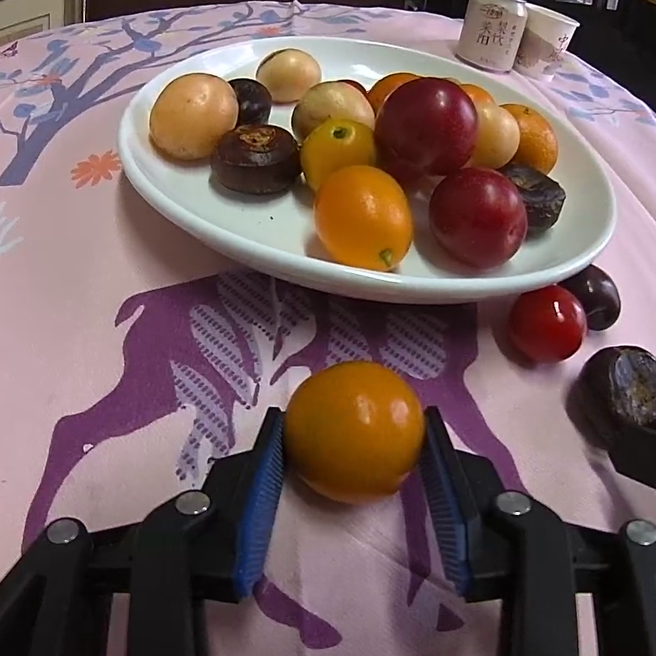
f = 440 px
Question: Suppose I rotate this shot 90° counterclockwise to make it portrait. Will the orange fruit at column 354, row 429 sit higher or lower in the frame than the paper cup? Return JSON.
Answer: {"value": "lower"}

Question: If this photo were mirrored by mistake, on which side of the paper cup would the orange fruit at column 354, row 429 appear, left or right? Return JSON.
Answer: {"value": "right"}

